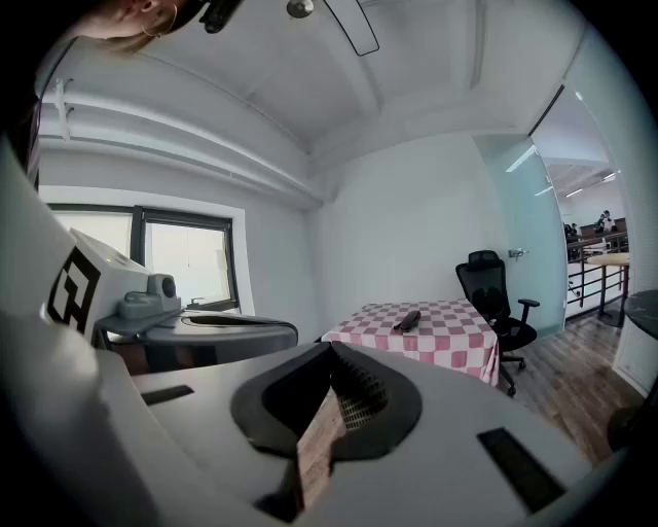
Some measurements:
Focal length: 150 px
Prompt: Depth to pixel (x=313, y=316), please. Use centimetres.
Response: It's about 211.5 cm away.

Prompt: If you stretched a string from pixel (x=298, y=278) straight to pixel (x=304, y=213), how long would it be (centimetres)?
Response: That's roughly 97.6 cm.

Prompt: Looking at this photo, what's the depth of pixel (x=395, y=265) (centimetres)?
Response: Its depth is about 167.8 cm.

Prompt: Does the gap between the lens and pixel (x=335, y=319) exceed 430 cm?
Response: no

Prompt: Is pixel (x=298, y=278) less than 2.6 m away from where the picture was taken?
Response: yes

